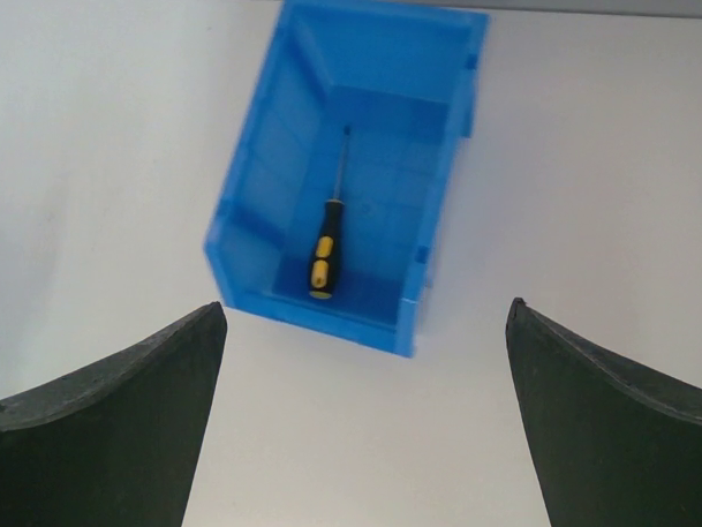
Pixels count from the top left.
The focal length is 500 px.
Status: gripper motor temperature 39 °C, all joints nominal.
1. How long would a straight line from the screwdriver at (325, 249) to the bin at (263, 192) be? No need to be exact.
70 millimetres
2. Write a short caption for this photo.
Screwdriver in a blue bin
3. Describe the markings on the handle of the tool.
The handle is black with yellow patches.
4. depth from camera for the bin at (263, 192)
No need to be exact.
388 millimetres
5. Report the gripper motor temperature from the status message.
The gripper motor temperature is 39 °C.
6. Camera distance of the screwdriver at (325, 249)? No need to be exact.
415 millimetres
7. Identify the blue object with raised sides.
It is an open plastic bin.
